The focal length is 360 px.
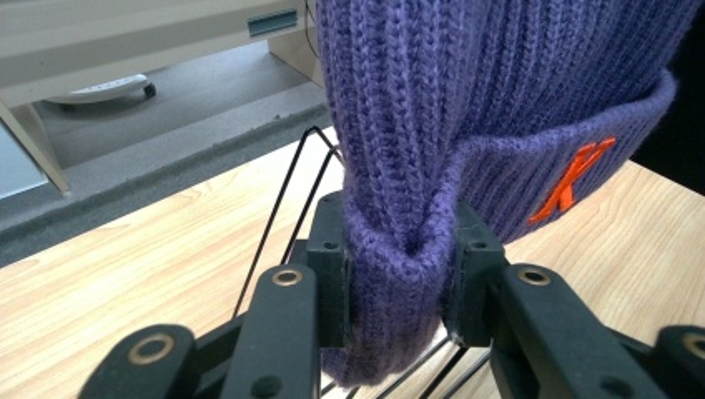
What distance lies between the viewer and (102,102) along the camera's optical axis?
159.9 centimetres

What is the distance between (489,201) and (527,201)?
0.68 inches

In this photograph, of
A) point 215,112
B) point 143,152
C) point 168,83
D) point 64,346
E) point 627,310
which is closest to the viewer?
point 64,346

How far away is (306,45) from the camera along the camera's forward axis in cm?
175.4

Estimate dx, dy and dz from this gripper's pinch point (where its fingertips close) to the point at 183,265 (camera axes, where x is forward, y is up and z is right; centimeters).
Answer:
(25.1, -6.1, -18.0)

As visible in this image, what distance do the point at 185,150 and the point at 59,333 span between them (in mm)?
1192

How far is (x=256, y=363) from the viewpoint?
0.049 meters

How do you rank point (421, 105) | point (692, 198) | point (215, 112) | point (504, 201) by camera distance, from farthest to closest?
point (215, 112) > point (692, 198) > point (504, 201) > point (421, 105)

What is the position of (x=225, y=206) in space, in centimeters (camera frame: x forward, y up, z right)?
(42.0, -1.0, -14.7)

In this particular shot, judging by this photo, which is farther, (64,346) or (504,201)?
(64,346)

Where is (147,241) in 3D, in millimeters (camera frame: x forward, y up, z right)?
(381, -46, -217)

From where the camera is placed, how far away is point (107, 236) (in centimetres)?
38.4

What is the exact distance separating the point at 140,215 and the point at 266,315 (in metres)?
0.412

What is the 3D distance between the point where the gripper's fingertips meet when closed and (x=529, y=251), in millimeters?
336

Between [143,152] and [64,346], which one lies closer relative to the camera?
[64,346]

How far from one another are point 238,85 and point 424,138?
1857 mm

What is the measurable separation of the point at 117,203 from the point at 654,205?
1402mm

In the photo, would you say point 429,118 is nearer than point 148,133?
Yes

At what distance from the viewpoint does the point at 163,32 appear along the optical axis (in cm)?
115.3

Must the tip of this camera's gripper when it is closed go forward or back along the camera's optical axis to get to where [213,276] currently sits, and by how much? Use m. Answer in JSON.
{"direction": "forward", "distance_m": 0.243}

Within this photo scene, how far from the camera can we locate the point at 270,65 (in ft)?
6.281

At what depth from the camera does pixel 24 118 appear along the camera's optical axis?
1.157 metres

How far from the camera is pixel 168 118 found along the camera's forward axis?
5.034 feet

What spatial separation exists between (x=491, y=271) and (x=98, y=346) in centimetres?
35.4

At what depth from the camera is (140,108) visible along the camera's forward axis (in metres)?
1.579

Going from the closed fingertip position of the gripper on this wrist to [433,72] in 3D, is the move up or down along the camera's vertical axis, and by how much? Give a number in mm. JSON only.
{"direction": "up", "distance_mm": 28}

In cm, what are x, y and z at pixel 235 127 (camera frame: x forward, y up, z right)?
(151.1, 30.1, -48.7)
